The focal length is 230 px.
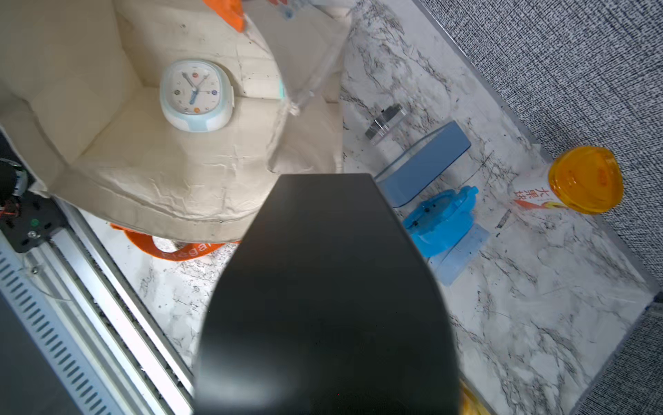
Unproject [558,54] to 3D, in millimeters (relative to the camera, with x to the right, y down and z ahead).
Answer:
(362, -214, 357)

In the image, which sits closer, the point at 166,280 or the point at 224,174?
the point at 224,174

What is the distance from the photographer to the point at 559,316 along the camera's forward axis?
1.379 ft

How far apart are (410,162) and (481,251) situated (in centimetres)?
23.6

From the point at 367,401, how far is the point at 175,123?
0.322 m

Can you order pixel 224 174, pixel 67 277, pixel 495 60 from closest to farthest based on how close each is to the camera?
pixel 224 174 < pixel 67 277 < pixel 495 60

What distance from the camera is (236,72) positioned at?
282 mm

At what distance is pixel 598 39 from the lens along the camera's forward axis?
31.8cm

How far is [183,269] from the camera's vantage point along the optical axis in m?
0.367

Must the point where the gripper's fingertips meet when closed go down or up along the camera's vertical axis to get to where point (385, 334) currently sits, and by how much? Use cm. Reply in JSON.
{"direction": "up", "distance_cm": 3.1}

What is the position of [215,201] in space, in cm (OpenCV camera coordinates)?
(-12.6, -0.2, 26.9)

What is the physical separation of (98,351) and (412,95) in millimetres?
659

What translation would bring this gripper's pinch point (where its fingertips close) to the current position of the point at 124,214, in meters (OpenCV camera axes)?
(-0.194, -0.040, 0.128)

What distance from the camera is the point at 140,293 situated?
35.6cm

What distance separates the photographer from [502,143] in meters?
0.466

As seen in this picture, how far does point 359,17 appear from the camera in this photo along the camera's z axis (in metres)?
0.481

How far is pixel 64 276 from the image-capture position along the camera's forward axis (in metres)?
0.349

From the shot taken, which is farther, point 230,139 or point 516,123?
point 516,123

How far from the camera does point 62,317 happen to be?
340mm

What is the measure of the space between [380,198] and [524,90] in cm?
51.8

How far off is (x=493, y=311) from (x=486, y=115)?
0.351 meters

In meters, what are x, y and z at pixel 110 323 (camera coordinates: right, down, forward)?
(-0.325, 0.171, 0.352)

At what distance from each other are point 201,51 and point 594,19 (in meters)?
0.516

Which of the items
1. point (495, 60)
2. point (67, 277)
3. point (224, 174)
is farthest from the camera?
point (495, 60)

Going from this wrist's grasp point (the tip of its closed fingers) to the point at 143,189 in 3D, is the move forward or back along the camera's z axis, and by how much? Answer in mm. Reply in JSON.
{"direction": "forward", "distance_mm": 142}

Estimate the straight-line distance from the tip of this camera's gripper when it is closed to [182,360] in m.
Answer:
0.376
